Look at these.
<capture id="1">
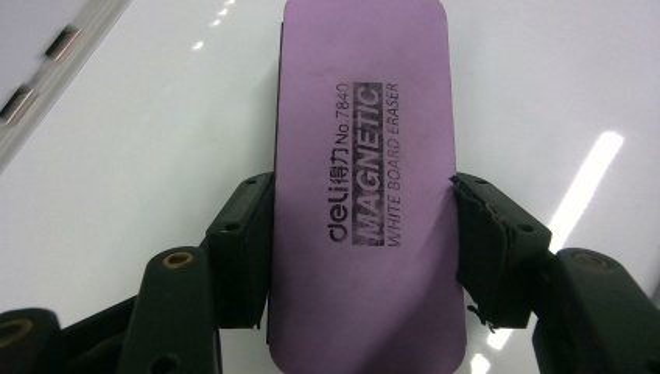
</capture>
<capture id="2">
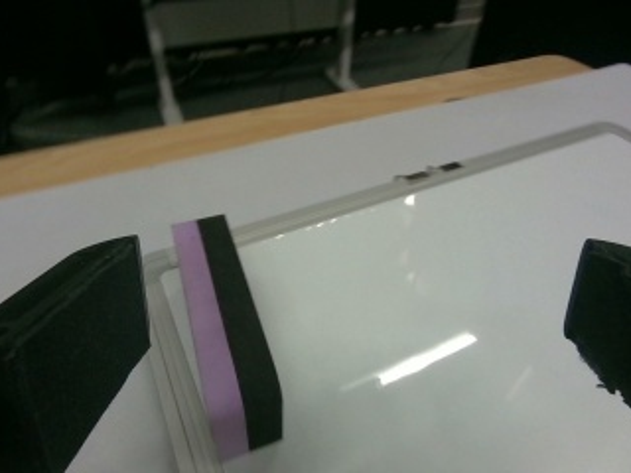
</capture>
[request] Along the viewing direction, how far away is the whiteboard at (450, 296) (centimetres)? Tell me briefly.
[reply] It's about 25.1 cm away.
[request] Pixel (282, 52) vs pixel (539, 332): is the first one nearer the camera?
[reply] No.
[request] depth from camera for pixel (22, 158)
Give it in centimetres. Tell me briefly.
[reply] 38.5 cm from the camera.
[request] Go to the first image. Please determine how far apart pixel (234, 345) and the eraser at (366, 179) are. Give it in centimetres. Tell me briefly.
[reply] Somewhere around 7.8 cm.
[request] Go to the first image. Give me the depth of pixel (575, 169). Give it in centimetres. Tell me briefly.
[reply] 11.4 cm, roughly.
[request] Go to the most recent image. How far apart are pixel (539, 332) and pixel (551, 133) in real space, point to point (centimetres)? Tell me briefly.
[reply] Close to 25.1 cm.
